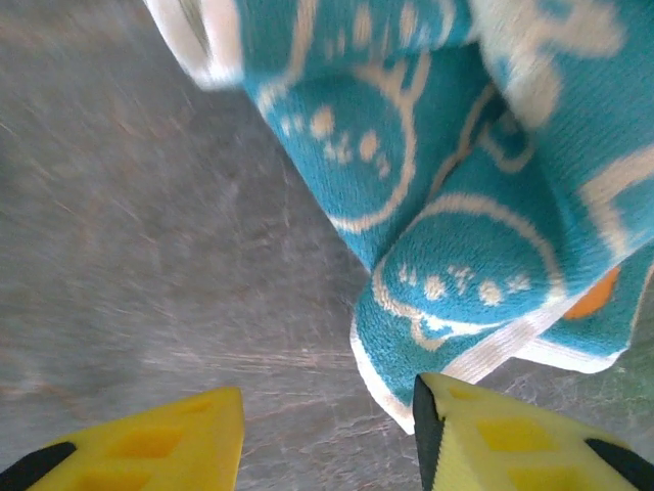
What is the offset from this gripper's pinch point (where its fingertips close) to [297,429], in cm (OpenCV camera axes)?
(-1.1, 3.7, 6.4)

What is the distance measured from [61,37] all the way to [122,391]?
10.9 cm

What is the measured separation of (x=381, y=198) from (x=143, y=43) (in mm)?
78

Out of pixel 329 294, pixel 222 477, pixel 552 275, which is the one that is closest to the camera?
pixel 222 477

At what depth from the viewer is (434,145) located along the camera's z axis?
12.1 centimetres

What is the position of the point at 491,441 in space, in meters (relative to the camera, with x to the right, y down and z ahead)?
(0.030, 0.035, 0.071)

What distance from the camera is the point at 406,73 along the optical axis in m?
0.114

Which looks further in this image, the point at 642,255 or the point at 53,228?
the point at 642,255

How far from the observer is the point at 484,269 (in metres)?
0.106

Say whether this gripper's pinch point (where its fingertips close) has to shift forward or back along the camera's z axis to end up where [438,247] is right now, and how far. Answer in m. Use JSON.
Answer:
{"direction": "forward", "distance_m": 0.017}

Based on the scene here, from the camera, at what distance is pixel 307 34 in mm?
83

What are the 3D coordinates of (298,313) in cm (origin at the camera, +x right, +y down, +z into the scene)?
(-0.8, 2.4, 14.2)

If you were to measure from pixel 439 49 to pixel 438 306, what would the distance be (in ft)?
0.242

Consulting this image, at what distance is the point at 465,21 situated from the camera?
0.106m

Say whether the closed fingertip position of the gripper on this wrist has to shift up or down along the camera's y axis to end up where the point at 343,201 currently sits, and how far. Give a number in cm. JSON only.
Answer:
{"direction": "up", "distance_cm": 4.8}

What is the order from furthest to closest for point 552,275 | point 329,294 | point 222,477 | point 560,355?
1. point 560,355
2. point 329,294
3. point 552,275
4. point 222,477

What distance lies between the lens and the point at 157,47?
0.110m

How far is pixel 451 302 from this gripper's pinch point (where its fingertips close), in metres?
0.044

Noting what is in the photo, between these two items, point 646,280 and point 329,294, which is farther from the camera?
point 646,280

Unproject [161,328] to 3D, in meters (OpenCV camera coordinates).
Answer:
(-0.053, 0.027, 0.134)

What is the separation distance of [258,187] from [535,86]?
0.264 ft

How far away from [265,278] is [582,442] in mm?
97

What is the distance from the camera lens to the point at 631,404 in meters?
0.195

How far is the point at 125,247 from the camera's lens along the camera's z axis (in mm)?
123

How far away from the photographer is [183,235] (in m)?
0.126

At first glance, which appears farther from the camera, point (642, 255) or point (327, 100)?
point (642, 255)
